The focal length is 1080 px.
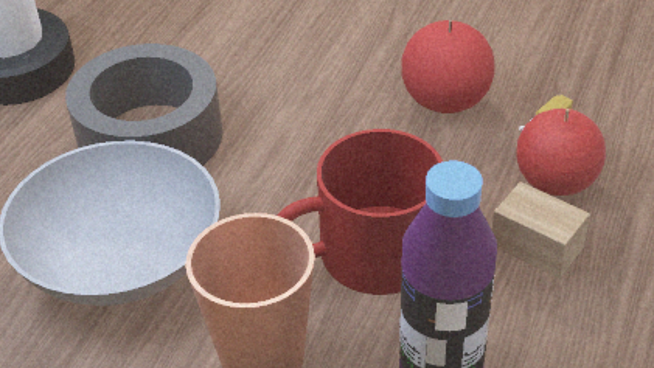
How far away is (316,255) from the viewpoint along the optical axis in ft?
2.42

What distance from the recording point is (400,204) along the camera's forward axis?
2.569 feet

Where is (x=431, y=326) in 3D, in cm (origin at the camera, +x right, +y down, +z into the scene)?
(6.0, 8.2, 61.9)

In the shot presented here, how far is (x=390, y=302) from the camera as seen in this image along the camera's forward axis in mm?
729

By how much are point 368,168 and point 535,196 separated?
4.64 inches

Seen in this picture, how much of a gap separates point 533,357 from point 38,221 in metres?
0.35

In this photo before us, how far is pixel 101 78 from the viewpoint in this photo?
84.4 centimetres

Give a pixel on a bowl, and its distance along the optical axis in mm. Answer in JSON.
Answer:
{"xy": [107, 221], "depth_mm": 787}

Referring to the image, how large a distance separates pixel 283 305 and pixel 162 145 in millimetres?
216

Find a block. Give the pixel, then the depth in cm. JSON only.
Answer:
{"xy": [539, 229], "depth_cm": 72.5}

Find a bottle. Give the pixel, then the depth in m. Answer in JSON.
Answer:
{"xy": [446, 288], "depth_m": 0.593}

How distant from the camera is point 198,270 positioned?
64.4 centimetres

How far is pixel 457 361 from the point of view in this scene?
2.098 ft

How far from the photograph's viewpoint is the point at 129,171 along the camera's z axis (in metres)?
0.79

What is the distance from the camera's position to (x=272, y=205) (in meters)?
0.80

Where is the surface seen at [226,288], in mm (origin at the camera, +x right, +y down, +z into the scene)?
(-62, 65, 679)

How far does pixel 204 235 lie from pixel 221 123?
8.68 inches
